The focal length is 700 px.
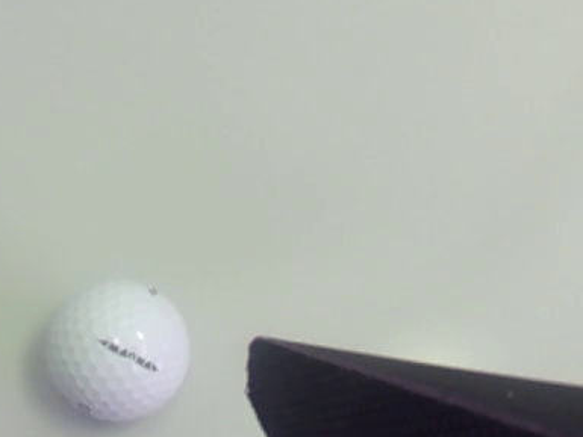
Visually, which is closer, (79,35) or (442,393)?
(442,393)

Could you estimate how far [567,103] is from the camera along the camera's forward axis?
296 mm

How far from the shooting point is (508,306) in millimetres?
252

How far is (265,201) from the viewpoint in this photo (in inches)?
10.11

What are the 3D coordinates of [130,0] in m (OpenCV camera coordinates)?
(-0.068, -0.097, 0.291)

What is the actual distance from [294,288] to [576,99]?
0.531 ft

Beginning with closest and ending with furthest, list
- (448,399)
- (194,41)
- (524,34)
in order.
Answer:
(448,399), (194,41), (524,34)

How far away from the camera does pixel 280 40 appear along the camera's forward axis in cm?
28.9

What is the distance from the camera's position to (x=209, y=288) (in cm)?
24.0

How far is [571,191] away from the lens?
0.277 meters

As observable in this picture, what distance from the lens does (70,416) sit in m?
0.215

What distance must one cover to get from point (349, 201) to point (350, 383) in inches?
6.81

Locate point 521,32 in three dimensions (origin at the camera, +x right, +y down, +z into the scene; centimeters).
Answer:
(11.5, -8.3, 31.0)

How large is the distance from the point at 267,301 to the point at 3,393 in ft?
0.313

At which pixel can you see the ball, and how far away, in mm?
(115, 351), 189 mm

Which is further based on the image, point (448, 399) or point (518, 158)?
point (518, 158)

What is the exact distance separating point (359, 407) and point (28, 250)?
18.1 cm

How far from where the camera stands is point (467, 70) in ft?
0.968
